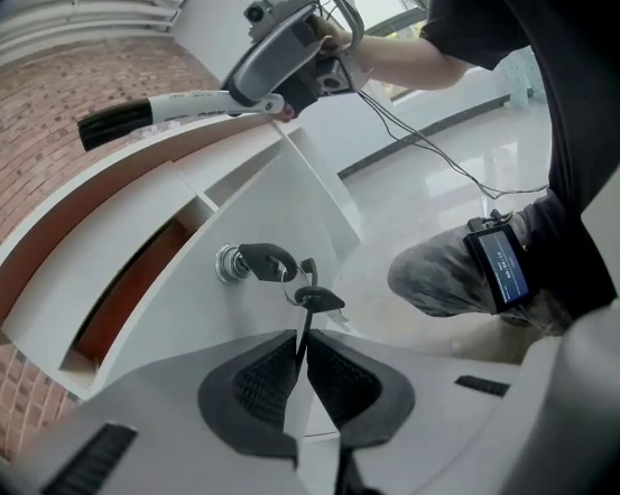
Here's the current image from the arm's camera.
From the viewpoint of this photo, the spot at pixel (425, 259) is 25.7 cm away.
In this image, the depth of the spot at pixel (323, 356) is roughly 8.8 cm.
The estimated depth of the spot at pixel (247, 97) from the camera is 7.5 cm.
Seen from the camera, the spot at pixel (174, 178) lies at a depth of 22.2 cm.
